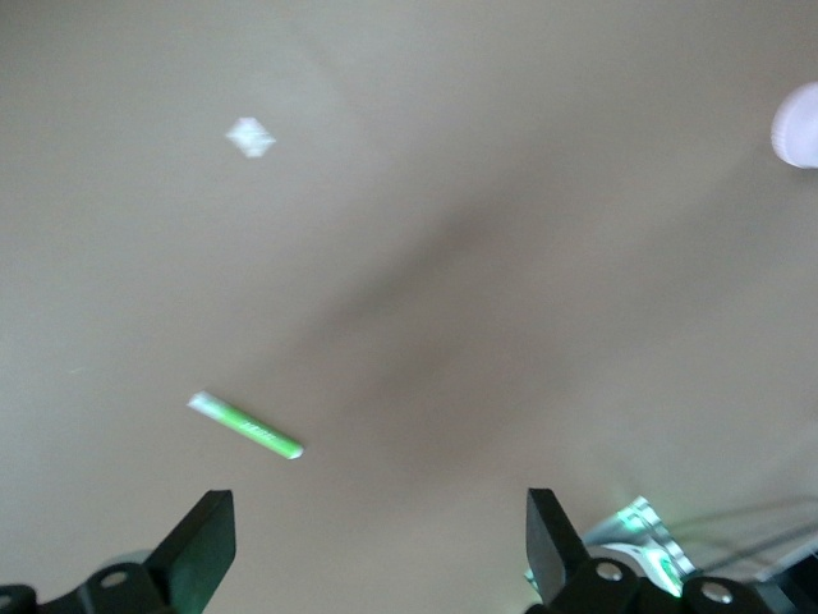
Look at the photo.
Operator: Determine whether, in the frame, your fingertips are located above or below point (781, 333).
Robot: below
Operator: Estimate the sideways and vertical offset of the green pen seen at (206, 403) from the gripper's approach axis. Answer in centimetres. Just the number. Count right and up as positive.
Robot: -21.6, -7.0
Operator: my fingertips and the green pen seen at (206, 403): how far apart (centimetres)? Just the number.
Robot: 43.3
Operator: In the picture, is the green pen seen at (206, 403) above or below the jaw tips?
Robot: above
